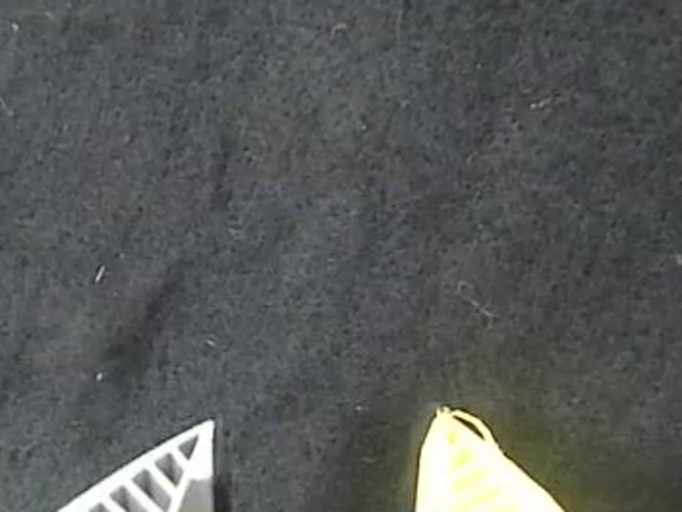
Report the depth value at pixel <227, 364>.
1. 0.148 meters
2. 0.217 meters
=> 1
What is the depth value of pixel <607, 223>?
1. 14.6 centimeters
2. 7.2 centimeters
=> 1
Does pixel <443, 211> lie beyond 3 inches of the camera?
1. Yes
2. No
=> 1
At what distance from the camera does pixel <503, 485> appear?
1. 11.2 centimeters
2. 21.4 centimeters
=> 1
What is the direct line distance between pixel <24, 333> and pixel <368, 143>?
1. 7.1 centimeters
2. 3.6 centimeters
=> 1
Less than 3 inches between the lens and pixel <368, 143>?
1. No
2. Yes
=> 1
